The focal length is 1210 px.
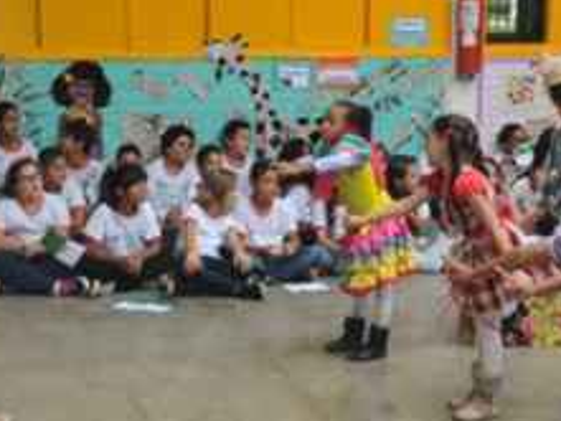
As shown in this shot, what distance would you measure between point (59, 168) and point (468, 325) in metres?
2.77

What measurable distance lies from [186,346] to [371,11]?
4.02 meters

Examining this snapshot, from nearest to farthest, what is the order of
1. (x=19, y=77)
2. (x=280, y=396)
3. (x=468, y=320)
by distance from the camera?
(x=280, y=396)
(x=468, y=320)
(x=19, y=77)

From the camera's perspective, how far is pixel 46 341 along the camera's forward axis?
5.95 meters

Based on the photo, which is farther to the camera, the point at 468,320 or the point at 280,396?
the point at 468,320

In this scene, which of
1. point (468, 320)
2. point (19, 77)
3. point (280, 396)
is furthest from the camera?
point (19, 77)

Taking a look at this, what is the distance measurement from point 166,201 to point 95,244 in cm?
79

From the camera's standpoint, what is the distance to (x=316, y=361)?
18.5 feet

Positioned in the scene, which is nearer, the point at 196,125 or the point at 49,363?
the point at 49,363

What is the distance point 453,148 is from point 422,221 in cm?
392

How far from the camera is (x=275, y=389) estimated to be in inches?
204

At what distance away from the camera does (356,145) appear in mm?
5526

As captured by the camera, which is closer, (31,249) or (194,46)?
(31,249)

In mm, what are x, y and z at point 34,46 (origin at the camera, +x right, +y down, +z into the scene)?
(-1721, -1142, 8463)

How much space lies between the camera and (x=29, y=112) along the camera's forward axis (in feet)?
27.6

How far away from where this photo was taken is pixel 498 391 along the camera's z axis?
502 centimetres

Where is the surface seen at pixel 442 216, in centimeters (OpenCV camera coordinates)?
(65, 3, 490)

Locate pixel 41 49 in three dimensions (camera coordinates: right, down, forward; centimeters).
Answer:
(-167, -112, 846)

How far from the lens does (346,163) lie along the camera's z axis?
5.52 meters

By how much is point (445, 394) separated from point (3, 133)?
12.6ft

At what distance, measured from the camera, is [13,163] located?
7541 millimetres

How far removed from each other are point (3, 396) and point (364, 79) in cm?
480

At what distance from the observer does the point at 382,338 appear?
5728 millimetres
